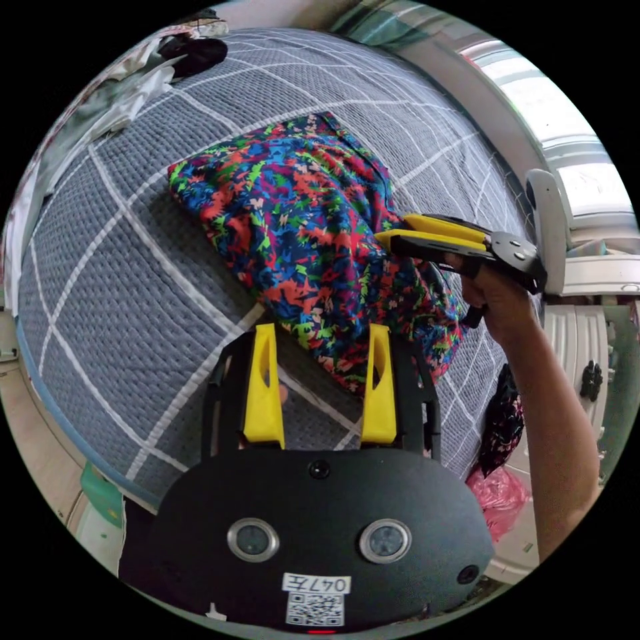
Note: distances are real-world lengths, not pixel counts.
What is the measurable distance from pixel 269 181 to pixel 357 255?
0.313ft

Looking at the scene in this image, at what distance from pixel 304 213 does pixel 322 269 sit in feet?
0.159

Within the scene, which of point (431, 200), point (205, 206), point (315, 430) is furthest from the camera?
point (431, 200)

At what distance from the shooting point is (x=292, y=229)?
0.134 meters

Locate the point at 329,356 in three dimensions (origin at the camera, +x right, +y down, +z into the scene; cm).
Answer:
(0.6, 2.8, 16.1)

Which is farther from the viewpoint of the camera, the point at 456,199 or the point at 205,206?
the point at 456,199

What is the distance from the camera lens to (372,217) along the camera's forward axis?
167 mm

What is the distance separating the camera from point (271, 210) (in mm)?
126

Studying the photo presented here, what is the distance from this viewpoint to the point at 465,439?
321 millimetres

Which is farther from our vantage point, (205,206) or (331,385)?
(331,385)

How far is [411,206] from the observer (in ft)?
0.749

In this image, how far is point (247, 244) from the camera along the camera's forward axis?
4.87 inches

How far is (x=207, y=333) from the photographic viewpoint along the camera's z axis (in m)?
0.137

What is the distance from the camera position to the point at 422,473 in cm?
4.3

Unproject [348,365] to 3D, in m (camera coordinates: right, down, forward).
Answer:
(0.023, 0.037, 0.166)

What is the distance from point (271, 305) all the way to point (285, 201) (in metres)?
0.085

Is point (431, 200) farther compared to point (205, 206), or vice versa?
point (431, 200)

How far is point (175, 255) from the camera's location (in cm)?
12.2

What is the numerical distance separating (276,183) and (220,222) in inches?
2.21

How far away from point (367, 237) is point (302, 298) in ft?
0.257

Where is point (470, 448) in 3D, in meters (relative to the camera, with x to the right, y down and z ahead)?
(0.404, 0.339, 0.343)

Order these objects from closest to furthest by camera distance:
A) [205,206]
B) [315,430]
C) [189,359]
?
[205,206] → [189,359] → [315,430]

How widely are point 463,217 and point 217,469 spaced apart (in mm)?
494
